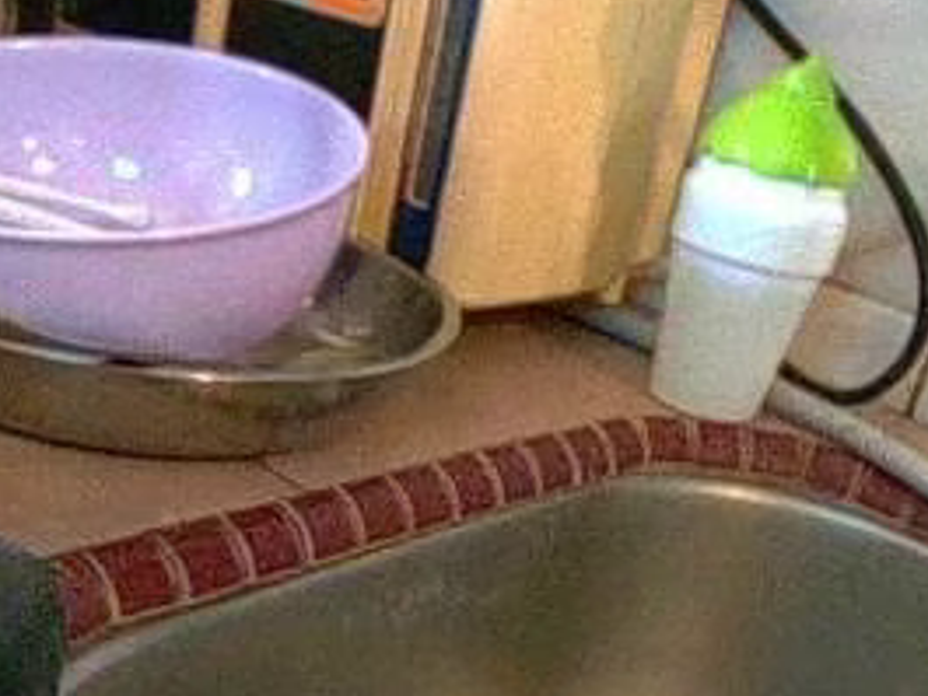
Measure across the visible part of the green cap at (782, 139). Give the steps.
Physical size: about 3.8 cm
Edge pixels: (727, 160), (842, 117)
Apparent size = sqrt((842 - 727)^2 + (160 - 117)^2) = 123 px
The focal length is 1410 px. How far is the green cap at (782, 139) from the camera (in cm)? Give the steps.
Distance = focal length * physical size / apparent size = 1410 * 3.8 / 123 = 43.6 cm
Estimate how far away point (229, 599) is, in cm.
32.3
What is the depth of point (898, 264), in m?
0.514
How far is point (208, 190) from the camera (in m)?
0.403
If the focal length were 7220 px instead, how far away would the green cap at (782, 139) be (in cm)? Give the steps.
Distance = focal length * physical size / apparent size = 7220 * 3.8 / 123 = 223.1 cm
